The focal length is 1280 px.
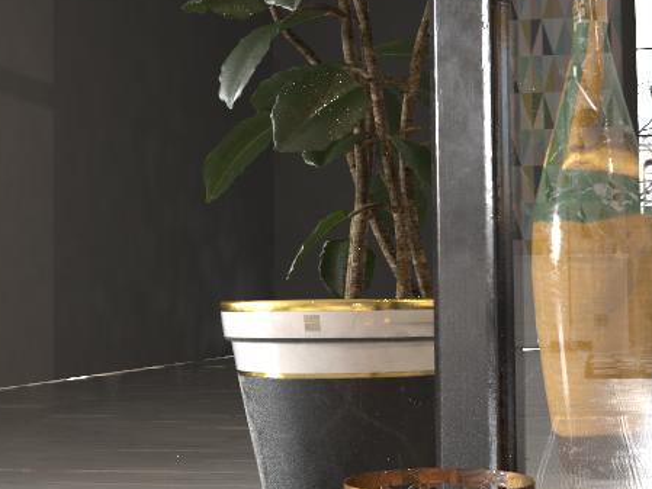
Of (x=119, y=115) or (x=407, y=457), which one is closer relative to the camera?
(x=407, y=457)

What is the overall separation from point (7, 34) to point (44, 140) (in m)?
0.47

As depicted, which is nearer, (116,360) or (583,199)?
(583,199)

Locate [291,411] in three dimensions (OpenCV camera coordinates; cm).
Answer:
(-4, 19, 149)

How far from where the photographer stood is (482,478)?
780 mm

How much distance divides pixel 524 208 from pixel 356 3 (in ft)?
2.17

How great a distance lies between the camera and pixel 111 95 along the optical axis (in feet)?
18.8

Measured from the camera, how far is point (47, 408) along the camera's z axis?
148 inches

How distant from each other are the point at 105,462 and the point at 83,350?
9.99 ft

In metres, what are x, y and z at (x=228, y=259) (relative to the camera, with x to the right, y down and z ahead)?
(-0.55, 0.08, 7.36)

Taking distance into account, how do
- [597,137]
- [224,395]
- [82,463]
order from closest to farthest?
[597,137] < [82,463] < [224,395]

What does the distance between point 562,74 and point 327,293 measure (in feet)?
23.9

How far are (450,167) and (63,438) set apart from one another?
200cm

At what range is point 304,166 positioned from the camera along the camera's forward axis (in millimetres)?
8295

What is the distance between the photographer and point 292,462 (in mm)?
1507

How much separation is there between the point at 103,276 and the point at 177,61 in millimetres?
1471

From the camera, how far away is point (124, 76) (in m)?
5.90

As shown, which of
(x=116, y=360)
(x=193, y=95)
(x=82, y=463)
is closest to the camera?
(x=82, y=463)

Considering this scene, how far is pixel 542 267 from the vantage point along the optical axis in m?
0.97

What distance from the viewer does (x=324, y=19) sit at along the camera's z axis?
8311mm

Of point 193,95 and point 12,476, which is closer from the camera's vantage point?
point 12,476

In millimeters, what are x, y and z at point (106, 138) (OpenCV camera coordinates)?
(-962, -466, 5685)

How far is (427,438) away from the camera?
4.89 feet
